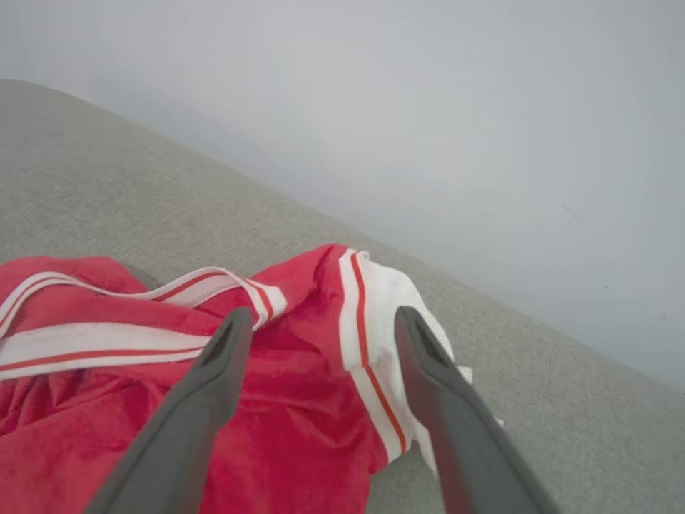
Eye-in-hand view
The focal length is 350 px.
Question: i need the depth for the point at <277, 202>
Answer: 341 millimetres

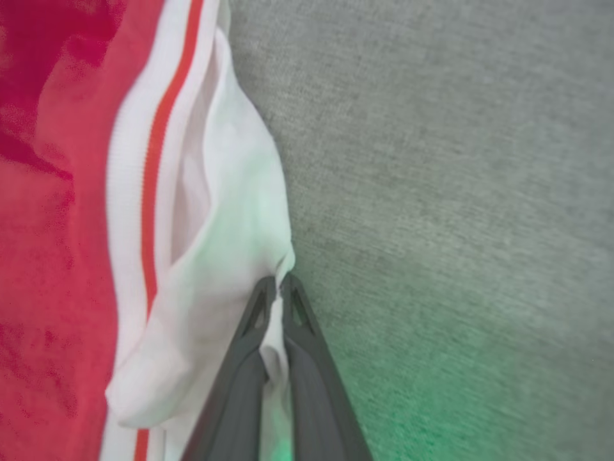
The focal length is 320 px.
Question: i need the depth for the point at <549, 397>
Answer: 100 millimetres

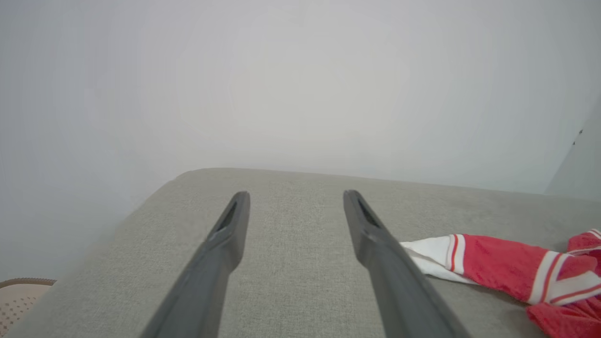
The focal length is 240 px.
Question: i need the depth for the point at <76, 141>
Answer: 580 millimetres

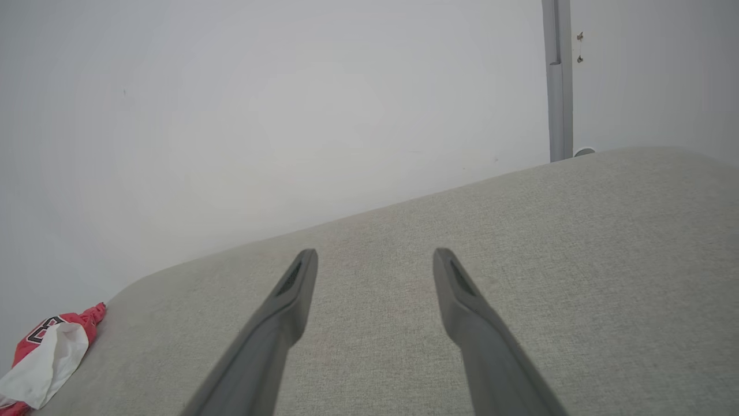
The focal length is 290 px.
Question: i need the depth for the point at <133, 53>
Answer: 523 millimetres

